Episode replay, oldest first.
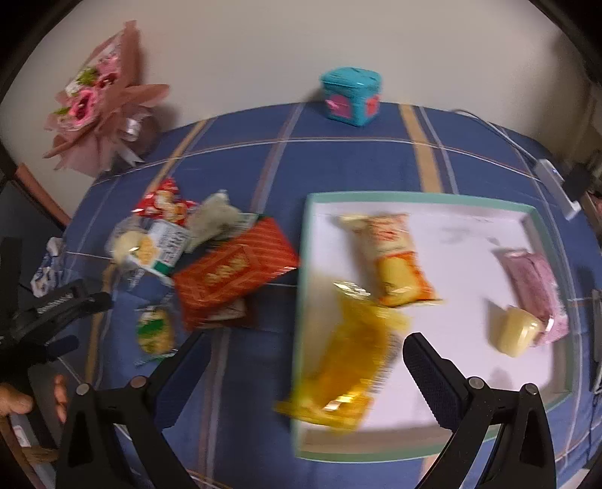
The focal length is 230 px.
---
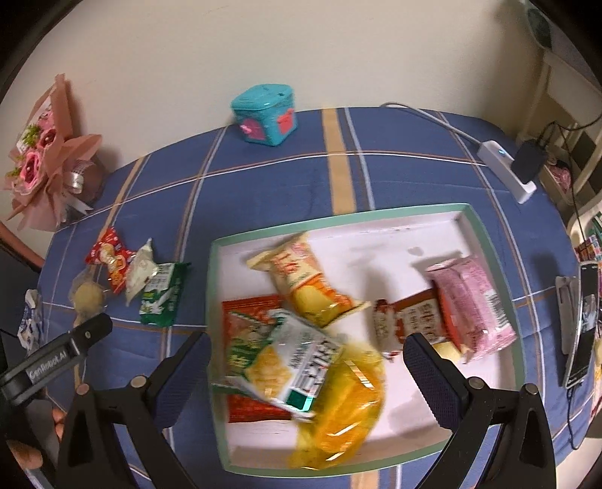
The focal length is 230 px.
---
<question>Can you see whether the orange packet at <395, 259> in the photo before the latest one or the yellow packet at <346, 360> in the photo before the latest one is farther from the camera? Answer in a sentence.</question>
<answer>Out of the orange packet at <395, 259> in the photo before the latest one and the yellow packet at <346, 360> in the photo before the latest one, the one further from the camera is the orange packet.</answer>
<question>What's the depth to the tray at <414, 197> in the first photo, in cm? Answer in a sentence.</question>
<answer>Measured from the camera, the tray at <414, 197> in the first photo is 20.6 centimeters away.</answer>
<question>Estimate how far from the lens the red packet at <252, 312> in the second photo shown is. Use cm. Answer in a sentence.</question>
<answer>The range from the camera to the red packet at <252, 312> in the second photo shown is 20.9 centimeters.</answer>
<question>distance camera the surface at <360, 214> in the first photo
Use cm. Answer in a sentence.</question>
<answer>The camera is separated from the surface at <360, 214> in the first photo by 20.4 centimeters.</answer>
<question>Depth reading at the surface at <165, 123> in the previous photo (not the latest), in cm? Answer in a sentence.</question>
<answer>The surface at <165, 123> in the previous photo (not the latest) has a depth from the camera of 42.4 centimeters.</answer>
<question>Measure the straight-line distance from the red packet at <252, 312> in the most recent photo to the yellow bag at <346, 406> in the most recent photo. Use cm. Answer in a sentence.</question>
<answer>The yellow bag at <346, 406> in the most recent photo lies at a distance from the red packet at <252, 312> in the most recent photo of about 11.9 centimeters.</answer>
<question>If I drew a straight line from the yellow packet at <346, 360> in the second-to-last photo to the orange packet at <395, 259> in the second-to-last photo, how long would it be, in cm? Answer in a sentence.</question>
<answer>The straight-line distance between the yellow packet at <346, 360> in the second-to-last photo and the orange packet at <395, 259> in the second-to-last photo is 8.0 centimeters.</answer>
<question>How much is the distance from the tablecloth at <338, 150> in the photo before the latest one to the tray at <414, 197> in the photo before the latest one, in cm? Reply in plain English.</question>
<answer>Straight-line distance, the tablecloth at <338, 150> in the photo before the latest one to the tray at <414, 197> in the photo before the latest one: 13.3 centimeters.</answer>
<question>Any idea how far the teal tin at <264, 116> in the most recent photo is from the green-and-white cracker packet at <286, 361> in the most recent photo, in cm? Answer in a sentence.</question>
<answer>The segment joining the teal tin at <264, 116> in the most recent photo and the green-and-white cracker packet at <286, 361> in the most recent photo has a length of 30.1 centimeters.</answer>
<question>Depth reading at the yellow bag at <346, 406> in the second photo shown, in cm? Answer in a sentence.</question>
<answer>The picture puts the yellow bag at <346, 406> in the second photo shown at a depth of 13.3 centimeters.</answer>
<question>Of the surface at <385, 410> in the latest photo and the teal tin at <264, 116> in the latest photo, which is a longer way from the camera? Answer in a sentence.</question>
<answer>For the surface at <385, 410> in the latest photo versus the teal tin at <264, 116> in the latest photo, the deeper object is the teal tin at <264, 116> in the latest photo.</answer>
